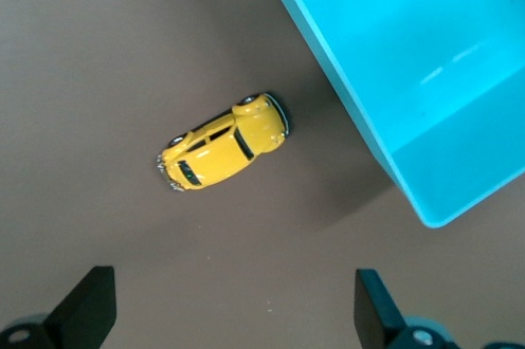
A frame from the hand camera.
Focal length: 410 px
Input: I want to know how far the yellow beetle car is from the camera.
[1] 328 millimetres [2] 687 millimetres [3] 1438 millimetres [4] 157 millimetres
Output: [1] 328 millimetres
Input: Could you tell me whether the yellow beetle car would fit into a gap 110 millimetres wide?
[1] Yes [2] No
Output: [1] Yes
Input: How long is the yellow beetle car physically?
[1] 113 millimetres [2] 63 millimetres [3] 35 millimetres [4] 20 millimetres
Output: [1] 113 millimetres
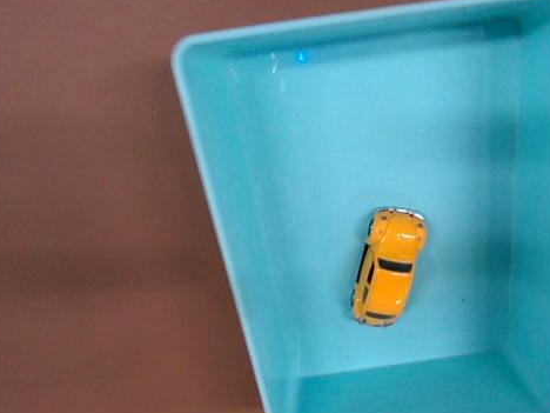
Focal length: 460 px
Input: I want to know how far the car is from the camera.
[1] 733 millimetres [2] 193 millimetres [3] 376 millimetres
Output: [3] 376 millimetres
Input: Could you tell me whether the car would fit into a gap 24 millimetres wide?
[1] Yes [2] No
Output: [2] No
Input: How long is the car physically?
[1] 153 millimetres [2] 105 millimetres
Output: [2] 105 millimetres
